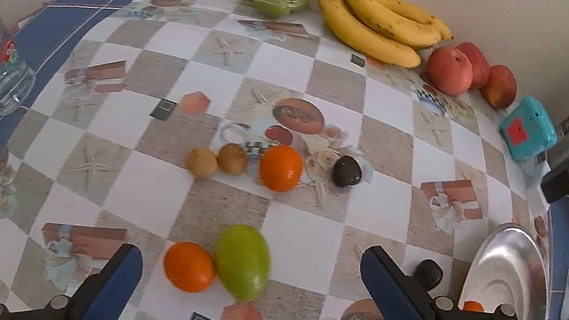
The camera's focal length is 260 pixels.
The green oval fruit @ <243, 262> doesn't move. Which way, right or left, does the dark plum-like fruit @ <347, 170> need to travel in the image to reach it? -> left
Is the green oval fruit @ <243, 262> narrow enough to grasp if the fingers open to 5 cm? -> yes
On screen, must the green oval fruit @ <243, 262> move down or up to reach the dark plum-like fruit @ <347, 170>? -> up
